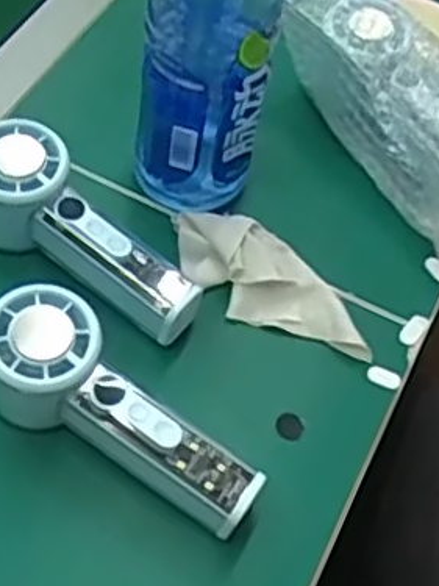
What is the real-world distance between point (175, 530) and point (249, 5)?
282 millimetres

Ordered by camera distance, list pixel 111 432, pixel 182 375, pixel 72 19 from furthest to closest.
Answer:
pixel 72 19 → pixel 182 375 → pixel 111 432

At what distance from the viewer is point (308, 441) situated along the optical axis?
19.31 inches

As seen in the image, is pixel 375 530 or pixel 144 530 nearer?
pixel 144 530

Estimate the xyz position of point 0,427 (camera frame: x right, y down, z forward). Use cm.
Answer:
(-11.3, 7.0, 46.8)

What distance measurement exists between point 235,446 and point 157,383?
56mm

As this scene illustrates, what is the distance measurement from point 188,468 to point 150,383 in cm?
7.7

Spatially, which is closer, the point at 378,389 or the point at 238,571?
the point at 238,571

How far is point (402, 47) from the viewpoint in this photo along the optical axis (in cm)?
58.0

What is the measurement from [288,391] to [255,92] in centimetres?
16.3

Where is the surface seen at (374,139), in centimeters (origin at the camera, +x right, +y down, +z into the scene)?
(9.4, -9.4, 56.9)

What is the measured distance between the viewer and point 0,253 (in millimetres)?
531

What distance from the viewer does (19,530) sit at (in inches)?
17.66

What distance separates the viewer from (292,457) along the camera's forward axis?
1.582ft

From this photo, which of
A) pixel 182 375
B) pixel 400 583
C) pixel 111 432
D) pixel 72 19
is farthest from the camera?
pixel 72 19

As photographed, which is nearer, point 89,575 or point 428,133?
point 89,575

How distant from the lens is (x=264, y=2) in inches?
19.23

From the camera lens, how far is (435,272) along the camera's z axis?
56.5cm

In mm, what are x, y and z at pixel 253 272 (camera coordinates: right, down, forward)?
(19, -12, 527)

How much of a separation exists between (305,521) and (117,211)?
0.22 meters

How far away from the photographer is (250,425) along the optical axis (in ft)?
1.62

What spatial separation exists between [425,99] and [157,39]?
180 millimetres

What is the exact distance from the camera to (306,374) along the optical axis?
20.20 inches
